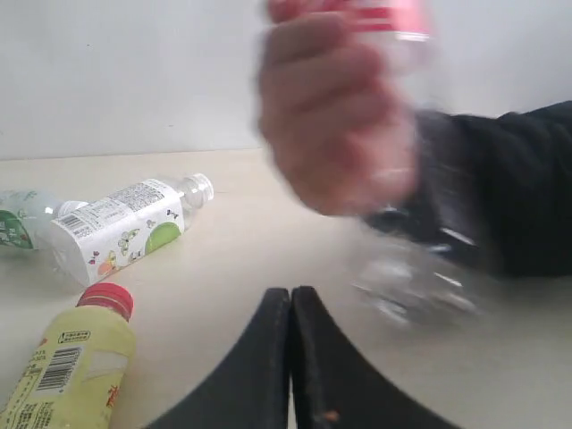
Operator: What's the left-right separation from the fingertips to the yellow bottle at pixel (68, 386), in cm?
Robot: Left by 12.5 cm.
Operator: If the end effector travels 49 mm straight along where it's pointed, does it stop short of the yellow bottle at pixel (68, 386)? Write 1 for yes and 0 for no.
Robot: 1
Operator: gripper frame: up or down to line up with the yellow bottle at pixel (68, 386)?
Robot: Down.
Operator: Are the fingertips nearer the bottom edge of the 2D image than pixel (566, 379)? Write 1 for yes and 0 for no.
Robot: 0.
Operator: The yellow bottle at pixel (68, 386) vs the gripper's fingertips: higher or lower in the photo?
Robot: Lower.
